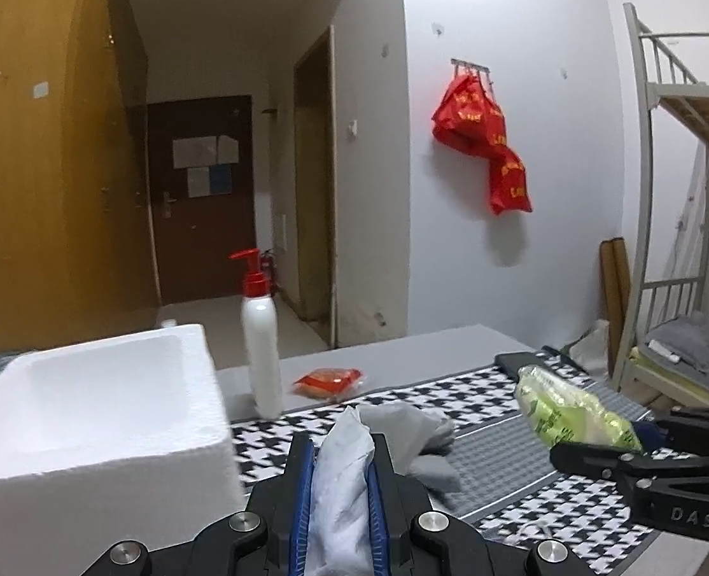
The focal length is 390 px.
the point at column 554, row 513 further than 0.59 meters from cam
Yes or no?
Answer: No.
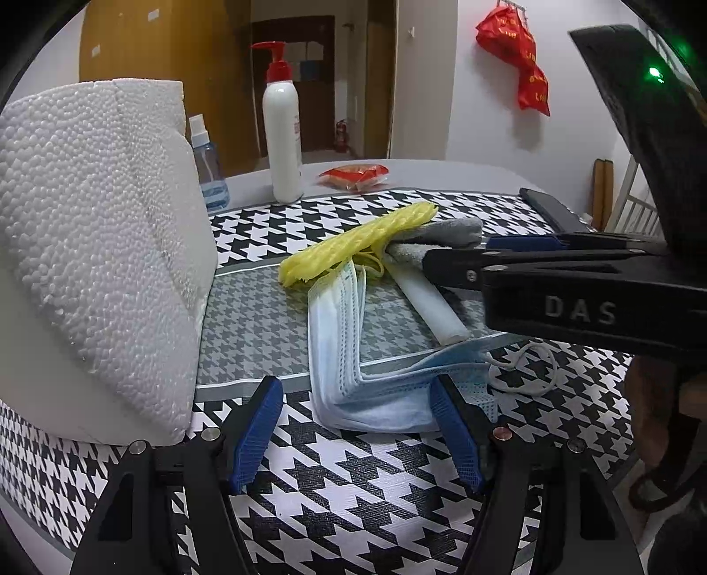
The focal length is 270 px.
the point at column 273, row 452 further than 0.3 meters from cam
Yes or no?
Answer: No.
